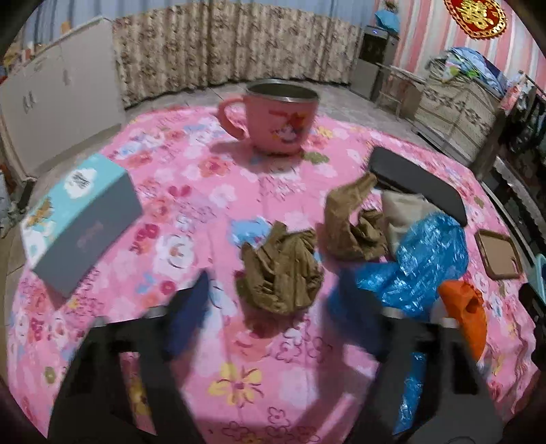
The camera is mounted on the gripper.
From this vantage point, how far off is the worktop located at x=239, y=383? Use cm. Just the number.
9.0
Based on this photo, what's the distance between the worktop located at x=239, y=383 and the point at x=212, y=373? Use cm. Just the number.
1.6
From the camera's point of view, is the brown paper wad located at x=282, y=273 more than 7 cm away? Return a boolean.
True
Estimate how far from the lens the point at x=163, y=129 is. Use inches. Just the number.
10.0
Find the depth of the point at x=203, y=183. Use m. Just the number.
0.188
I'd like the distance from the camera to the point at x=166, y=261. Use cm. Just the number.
13.4
